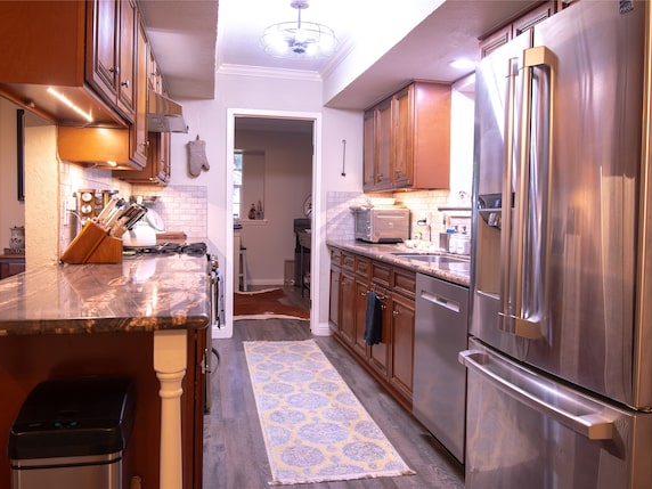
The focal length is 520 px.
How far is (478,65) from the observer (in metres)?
2.09

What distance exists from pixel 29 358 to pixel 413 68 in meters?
3.04

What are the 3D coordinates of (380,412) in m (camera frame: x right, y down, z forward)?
(0.32, 1.01, 3.16)

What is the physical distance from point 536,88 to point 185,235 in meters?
3.38

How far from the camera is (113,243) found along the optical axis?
8.38 ft

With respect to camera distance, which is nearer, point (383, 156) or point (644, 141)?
point (644, 141)

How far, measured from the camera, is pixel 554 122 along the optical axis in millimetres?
1605

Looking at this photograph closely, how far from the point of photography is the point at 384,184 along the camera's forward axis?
4.54m

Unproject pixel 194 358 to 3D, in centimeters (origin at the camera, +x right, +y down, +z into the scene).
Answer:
(-48, 41, 190)

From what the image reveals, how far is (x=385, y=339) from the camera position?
343 cm

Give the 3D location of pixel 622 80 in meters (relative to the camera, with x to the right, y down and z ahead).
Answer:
(0.78, -0.43, 1.39)

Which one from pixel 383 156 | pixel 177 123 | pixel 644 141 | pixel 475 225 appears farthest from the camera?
pixel 383 156

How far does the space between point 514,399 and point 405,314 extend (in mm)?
1318

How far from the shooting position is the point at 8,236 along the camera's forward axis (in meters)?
3.84

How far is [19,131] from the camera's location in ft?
12.6

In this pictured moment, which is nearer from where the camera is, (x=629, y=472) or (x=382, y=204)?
(x=629, y=472)

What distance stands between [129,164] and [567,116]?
2007mm

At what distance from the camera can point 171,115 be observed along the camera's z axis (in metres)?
3.19

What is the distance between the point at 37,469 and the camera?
125 centimetres

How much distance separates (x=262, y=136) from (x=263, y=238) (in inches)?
64.9

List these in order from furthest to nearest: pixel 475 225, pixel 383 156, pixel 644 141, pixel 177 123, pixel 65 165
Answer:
pixel 383 156 → pixel 177 123 → pixel 65 165 → pixel 475 225 → pixel 644 141

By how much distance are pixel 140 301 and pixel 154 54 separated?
2548mm

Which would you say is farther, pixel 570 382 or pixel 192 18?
pixel 192 18
